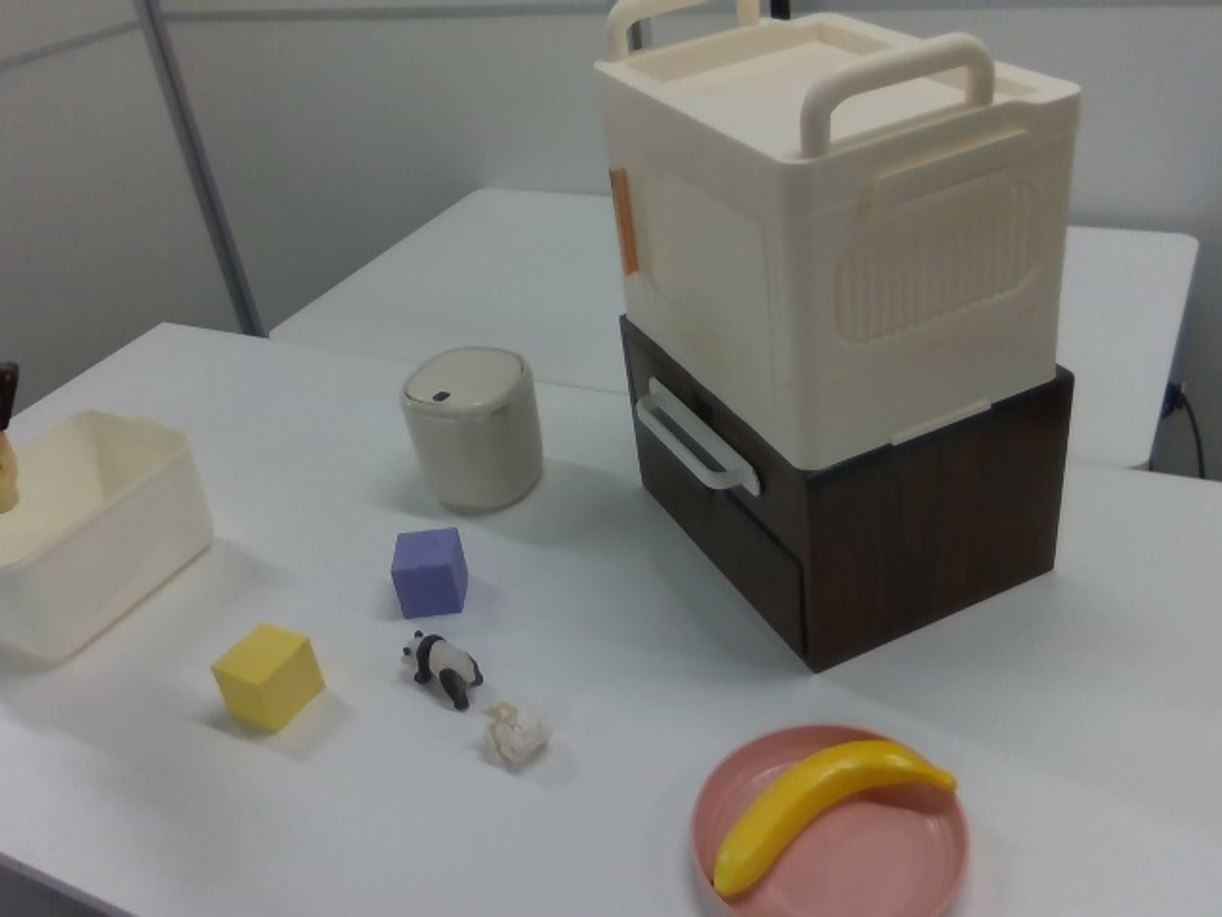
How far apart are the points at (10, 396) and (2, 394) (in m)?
0.006
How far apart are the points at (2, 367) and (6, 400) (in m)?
0.030
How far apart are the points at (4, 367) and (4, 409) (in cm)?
3.9
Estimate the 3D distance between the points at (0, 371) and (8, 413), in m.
0.039
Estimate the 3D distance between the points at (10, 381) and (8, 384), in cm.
0.4
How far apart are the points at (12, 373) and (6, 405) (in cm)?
3.2
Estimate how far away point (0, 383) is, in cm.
105.7
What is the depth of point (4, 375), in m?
1.053
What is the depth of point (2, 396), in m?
1.059
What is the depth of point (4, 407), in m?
1.063
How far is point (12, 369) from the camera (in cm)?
105.7
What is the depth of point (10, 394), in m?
1.061
